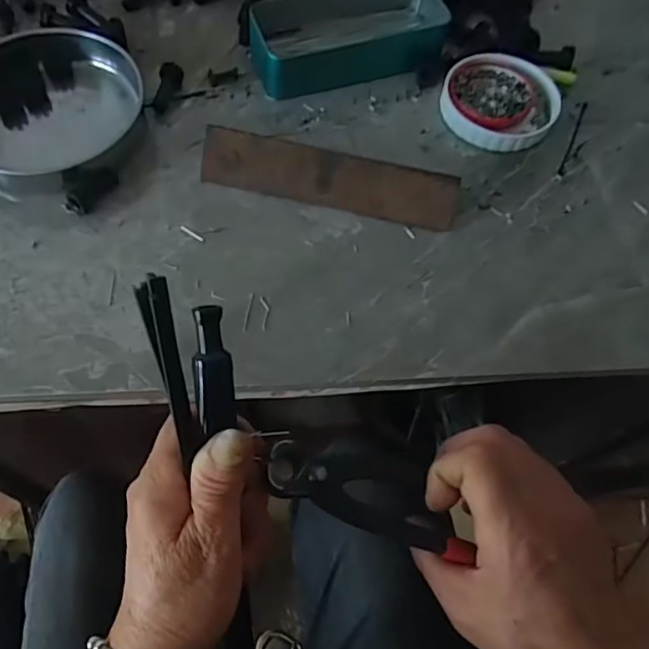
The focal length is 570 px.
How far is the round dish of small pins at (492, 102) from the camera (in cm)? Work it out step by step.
Endpoints: (439, 102), (561, 102)
Actual span ≈ 9.6 cm
Span in pixels = 561 - 439 = 122 px
Depth = focal length * actual span / span in pixels = 570 * 9.6 / 122 = 44.9 cm
